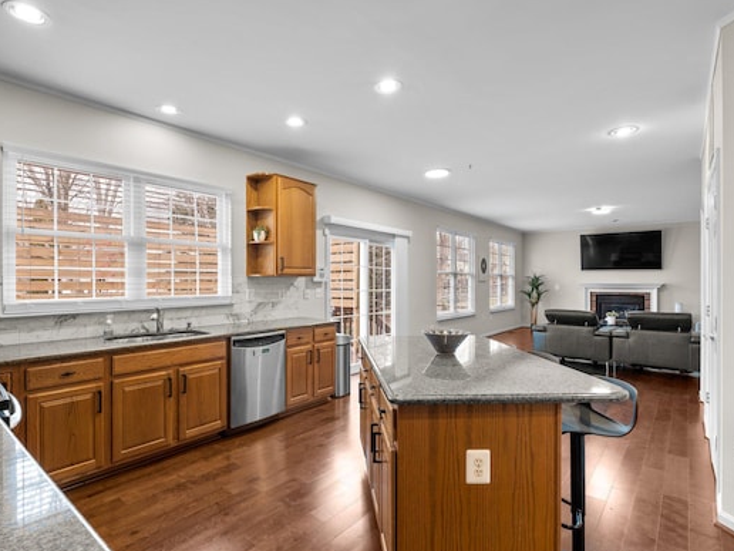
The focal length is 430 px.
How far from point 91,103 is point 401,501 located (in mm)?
3352

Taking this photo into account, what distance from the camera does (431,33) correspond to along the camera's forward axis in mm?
2387

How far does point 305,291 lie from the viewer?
15.8ft

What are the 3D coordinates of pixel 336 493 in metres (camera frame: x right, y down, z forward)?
(-0.19, 1.32, 2.58)

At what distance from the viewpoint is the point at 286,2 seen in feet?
6.83

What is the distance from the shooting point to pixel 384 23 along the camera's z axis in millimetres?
2283

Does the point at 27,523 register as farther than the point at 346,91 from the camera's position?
No

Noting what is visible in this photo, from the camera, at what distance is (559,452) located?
64.3 inches

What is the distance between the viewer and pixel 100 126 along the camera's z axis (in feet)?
10.2

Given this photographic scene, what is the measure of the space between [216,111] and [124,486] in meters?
2.73

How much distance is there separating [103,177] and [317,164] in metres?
2.25

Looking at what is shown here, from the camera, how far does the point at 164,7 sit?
6.82ft

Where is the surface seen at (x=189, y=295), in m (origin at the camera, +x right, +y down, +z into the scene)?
(-1.58, 0.18, 3.72)

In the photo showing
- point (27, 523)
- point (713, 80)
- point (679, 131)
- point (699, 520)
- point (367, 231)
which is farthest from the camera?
point (367, 231)

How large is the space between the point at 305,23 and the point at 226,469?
9.08ft

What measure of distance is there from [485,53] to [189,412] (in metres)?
3.08

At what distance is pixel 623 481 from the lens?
2.88 meters

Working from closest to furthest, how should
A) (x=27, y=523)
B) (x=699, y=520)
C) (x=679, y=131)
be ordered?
(x=27, y=523), (x=699, y=520), (x=679, y=131)

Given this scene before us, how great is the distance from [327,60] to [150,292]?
2.27 metres

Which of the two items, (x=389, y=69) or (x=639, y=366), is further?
(x=639, y=366)

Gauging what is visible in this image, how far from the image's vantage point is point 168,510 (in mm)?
2317

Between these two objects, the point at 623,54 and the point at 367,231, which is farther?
the point at 367,231

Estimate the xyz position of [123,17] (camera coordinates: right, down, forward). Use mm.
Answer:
(-1243, -1308, 2129)
